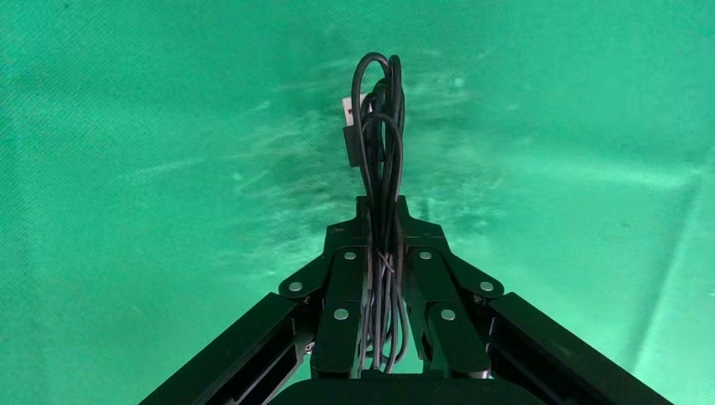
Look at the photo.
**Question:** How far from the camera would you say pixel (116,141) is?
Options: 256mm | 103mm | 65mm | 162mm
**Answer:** 162mm

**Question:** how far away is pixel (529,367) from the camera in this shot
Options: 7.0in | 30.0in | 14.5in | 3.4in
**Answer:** 3.4in

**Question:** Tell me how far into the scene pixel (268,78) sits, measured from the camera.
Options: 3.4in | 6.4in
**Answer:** 6.4in

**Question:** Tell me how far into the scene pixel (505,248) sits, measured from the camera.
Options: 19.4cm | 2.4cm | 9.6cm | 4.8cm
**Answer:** 19.4cm

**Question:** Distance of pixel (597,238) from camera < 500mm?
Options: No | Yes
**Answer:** Yes

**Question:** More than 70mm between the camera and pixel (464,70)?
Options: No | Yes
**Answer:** Yes

